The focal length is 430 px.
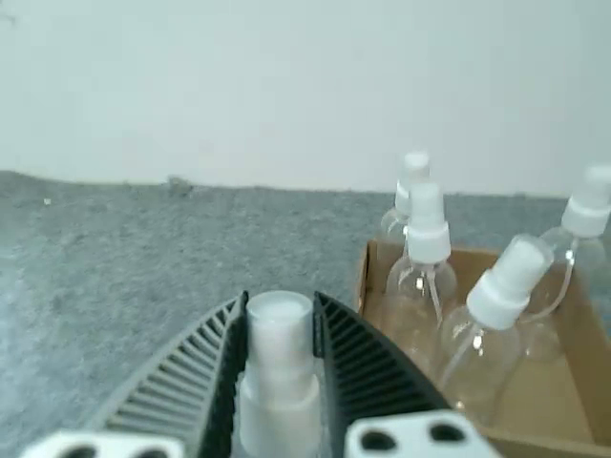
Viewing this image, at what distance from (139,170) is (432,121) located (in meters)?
0.359

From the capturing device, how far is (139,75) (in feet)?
1.593

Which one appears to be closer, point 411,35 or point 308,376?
point 308,376

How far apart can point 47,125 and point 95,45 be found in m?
0.134

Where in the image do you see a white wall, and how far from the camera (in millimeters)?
[286, 86], 471 millimeters

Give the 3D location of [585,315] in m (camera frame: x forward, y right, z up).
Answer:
(0.283, 0.185, -0.055)

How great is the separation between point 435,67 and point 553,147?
160 mm

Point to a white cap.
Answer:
(279,367)

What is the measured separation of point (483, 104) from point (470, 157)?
0.062 m

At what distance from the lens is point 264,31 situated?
17.17 inches

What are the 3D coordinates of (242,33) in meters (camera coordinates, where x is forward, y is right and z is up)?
(0.441, -0.062, 0.201)

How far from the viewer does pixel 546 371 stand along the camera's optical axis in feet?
0.920

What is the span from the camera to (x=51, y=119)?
533 millimetres

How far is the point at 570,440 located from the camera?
0.246m

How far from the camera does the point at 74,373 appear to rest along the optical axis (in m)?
0.284

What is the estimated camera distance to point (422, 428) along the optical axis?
7.1 cm

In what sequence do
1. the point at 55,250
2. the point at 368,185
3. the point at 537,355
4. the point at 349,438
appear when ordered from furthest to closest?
the point at 368,185, the point at 55,250, the point at 537,355, the point at 349,438

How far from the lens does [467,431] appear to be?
0.232ft

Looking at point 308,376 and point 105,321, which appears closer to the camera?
point 308,376
